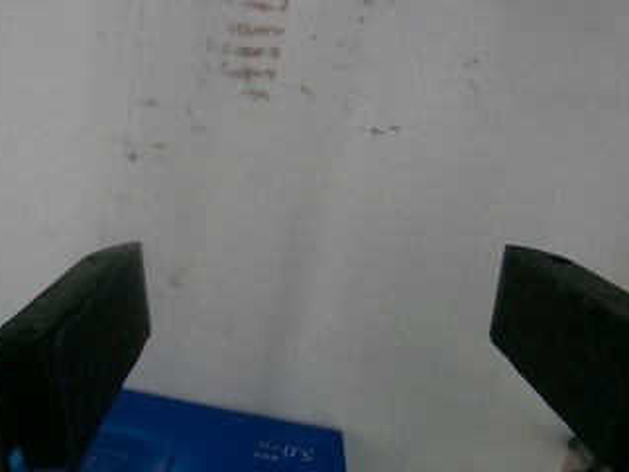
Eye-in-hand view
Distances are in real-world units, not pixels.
direct distance the spot at <105, 439>–the spot at <244, 362>:
8.6 centimetres
viewer distance to the spot at <26, 111>:
22.8 centimetres
camera depth of the spot at <411, 124>:
23.6 centimetres
the spot at <105, 439> z-depth:
21.9 centimetres
distance from camera to the spot at <244, 362>:
25.8 centimetres
sensor-to-spot at <329, 32> distance:
22.6 centimetres
